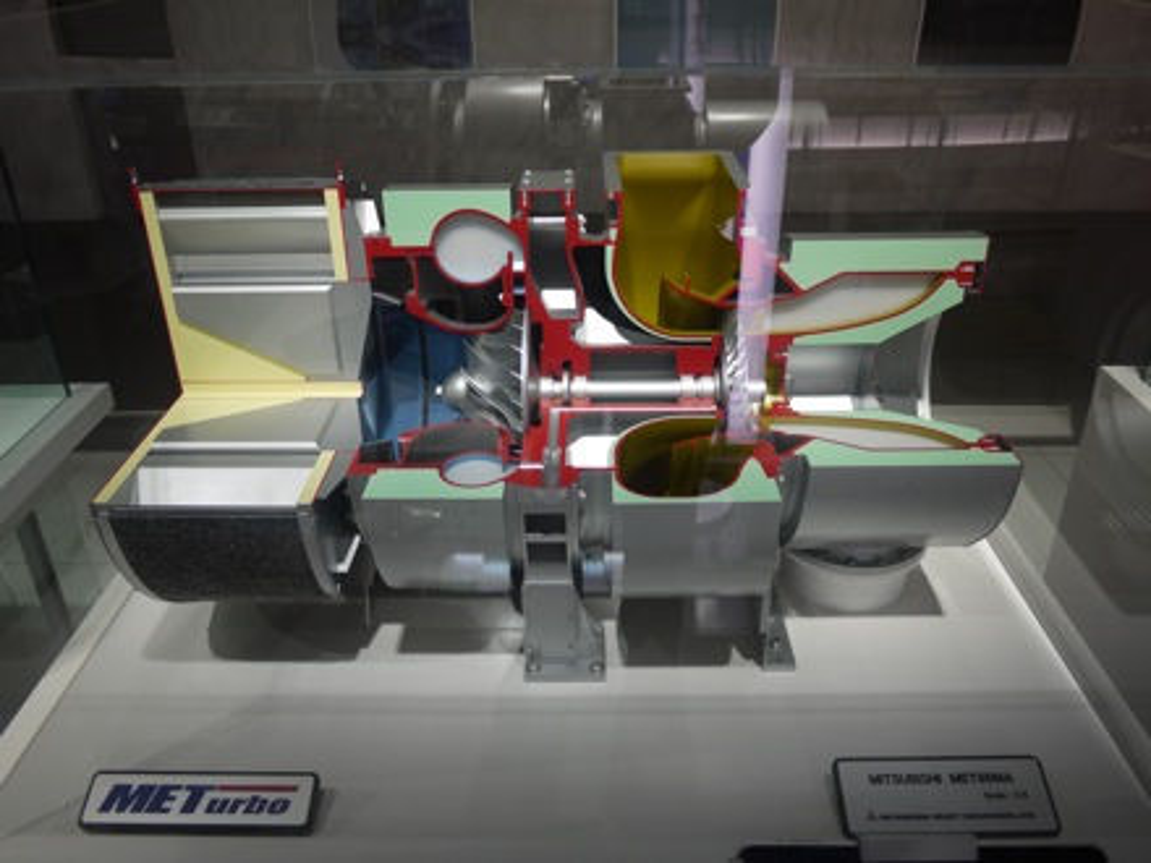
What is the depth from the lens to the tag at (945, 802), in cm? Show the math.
Edges: (836, 799), (1052, 796)
Physical size parallel to the image plane ≈ 14.8 cm
Size in the image = √((1052 − 836)² + (799 − 796)²) = 216 px
Focal length ≈ 930 px
Depth = focal length × physical size ÷ size in the image = 930 × 14.8 ÷ 216 = 63.7 cm
